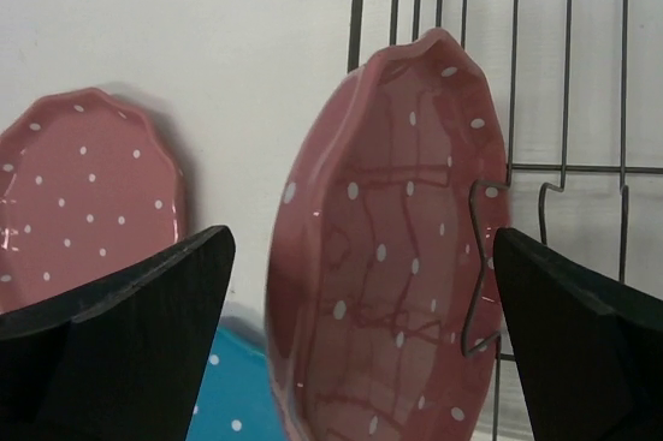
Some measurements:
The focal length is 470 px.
Is the end effector's horizontal position to the left of the dish rack seen at (x=627, y=60)? Yes or no?
Yes
how far and which way, in camera directions (left/right, up/down, forward/back), is the blue plate seen at (x=236, y=428) from the pink plate seen at (x=92, y=204)? (in metres)
Right by 0.128 m, down by 0.151 m, back by 0.048 m
Would the fingertips overshoot the level of the dish rack seen at (x=627, y=60) were the gripper moved 0.3 m forward along its axis? Yes or no?
Yes
To reach the blue plate seen at (x=236, y=428), which vertical direction in the picture must the dish rack seen at (x=627, y=60) travel?
Down
